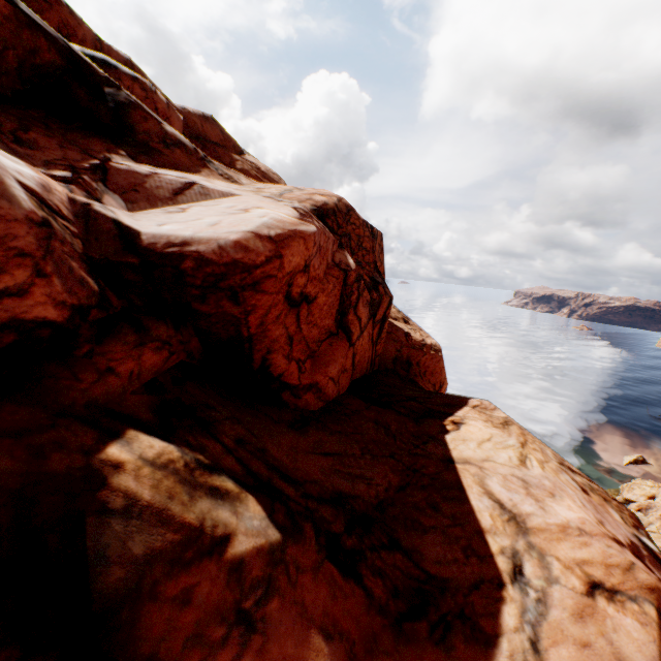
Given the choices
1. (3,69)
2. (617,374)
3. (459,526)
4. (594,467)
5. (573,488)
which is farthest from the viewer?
(617,374)

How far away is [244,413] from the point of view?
884 centimetres

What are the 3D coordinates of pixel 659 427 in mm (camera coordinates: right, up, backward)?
(51072, -14993, -51312)

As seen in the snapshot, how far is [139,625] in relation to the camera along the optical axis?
404 centimetres

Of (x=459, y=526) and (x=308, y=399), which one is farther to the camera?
(x=308, y=399)

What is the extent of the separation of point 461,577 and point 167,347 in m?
7.84

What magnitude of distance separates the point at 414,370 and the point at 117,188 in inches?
679

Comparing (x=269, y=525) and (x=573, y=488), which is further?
(x=573, y=488)

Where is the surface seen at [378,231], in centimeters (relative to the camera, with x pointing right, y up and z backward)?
(263, 540, -1811)

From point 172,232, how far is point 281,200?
618cm

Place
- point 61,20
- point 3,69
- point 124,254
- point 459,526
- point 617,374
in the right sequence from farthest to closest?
point 617,374
point 61,20
point 3,69
point 124,254
point 459,526

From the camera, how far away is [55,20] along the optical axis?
15.2 meters

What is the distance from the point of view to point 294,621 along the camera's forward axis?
16.9 ft

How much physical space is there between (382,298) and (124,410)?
428 inches

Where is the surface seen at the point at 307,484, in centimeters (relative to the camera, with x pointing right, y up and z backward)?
(-51, -339, -726)

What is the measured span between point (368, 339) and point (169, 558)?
1102cm

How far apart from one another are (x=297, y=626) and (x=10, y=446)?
4867 mm

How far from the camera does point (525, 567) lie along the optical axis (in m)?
6.66

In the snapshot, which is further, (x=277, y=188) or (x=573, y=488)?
(x=277, y=188)

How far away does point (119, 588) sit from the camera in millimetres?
4062

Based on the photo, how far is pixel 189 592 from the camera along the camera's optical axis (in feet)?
14.5

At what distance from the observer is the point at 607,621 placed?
5938 millimetres

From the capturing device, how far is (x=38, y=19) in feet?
37.2
